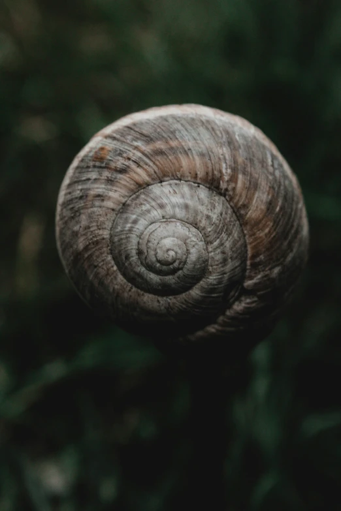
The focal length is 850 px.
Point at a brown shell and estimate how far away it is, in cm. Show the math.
Pixel: (183, 224)
Opposite edges: (64, 183), (303, 265)
Span in the image = √((303 − 64)² + (265 − 183)²) = 253 px
Real span ≈ 3.8 cm
Distance = focal length × real span / span in the image = 850 × 3.8 / 253 = 12.8 cm
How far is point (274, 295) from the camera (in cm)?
13.3
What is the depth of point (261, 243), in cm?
12.8
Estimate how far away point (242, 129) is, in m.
0.130
